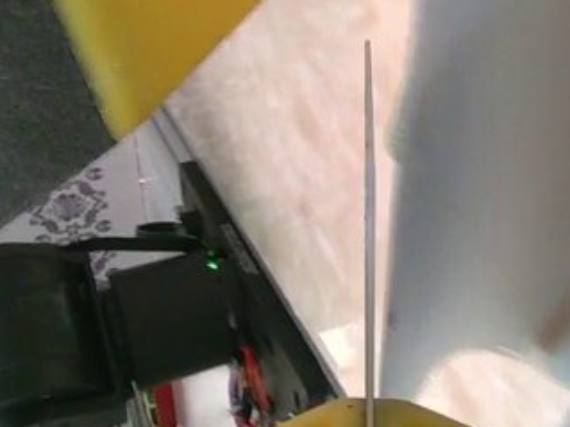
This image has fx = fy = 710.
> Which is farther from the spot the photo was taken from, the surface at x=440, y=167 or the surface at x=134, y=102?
The surface at x=440, y=167.
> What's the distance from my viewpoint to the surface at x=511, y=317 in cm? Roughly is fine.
Roughly 16 centimeters.
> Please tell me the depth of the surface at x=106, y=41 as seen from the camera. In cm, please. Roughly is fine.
Roughly 10 centimeters.
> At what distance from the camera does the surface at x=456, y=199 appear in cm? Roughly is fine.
Roughly 17 centimeters.
